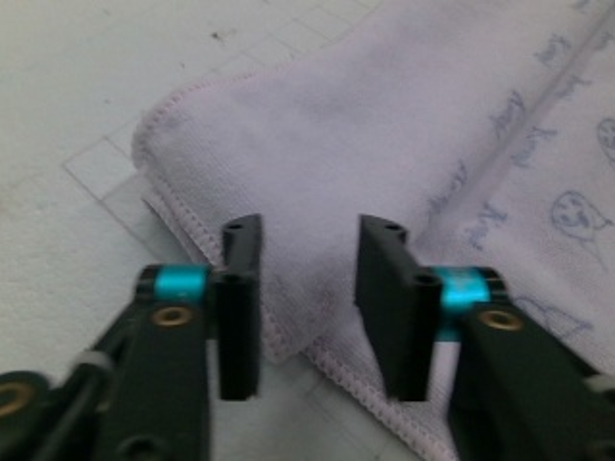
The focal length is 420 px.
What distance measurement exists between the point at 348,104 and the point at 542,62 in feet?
0.368

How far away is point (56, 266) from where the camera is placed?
4.97 inches

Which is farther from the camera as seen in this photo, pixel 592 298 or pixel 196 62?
pixel 196 62

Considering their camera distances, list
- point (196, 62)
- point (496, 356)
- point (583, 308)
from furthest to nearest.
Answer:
point (196, 62), point (583, 308), point (496, 356)

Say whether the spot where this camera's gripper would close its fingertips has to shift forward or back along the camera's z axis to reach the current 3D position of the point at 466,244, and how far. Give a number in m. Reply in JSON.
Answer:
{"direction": "forward", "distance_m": 0.033}

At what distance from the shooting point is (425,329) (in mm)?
75

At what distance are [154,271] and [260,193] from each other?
0.042m

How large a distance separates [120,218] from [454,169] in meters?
0.117

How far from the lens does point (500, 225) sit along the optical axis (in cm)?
15.7

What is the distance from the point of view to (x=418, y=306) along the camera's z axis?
74 millimetres

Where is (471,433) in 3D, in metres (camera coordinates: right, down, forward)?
(0.027, 0.034, 0.071)

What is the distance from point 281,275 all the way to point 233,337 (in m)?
0.030

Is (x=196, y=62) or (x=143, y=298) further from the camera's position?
(x=196, y=62)

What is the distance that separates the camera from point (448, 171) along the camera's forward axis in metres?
0.147

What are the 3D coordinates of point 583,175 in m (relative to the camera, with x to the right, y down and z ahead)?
(0.112, -0.022, 0.179)

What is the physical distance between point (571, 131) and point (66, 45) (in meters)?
0.231

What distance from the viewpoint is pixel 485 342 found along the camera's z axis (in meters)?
0.067

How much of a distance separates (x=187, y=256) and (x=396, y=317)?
74mm

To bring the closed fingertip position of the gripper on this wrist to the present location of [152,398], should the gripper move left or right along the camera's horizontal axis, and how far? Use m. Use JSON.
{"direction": "left", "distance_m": 0.019}

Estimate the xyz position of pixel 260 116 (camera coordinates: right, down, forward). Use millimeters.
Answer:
(-15, -36, 132)

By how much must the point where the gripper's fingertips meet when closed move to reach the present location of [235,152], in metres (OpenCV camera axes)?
(-0.020, -0.030, 0.004)

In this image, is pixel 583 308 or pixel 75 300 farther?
pixel 583 308

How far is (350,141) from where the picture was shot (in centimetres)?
14.2

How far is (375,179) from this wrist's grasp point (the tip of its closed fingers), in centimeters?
3.7

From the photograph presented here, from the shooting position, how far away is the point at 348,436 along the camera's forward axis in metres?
0.115

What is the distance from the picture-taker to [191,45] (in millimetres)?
194

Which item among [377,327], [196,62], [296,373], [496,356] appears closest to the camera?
[496,356]
